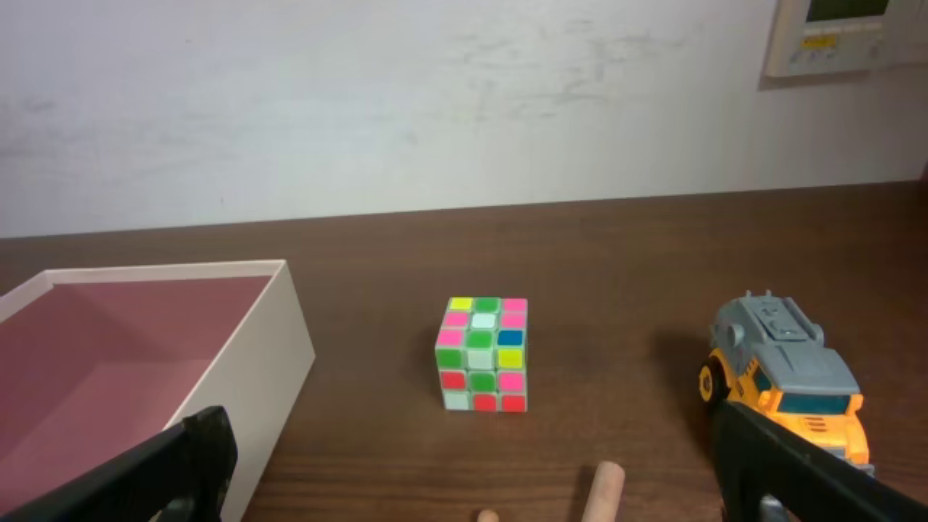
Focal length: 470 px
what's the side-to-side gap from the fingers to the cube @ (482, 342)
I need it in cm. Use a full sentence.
To line the gripper up with the cube @ (482, 342), it needs to move 1.3 centimeters right.

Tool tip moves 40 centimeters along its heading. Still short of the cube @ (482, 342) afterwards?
no

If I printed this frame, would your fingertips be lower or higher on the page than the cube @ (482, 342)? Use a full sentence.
In the frame, the fingertips appear lower than the cube @ (482, 342).

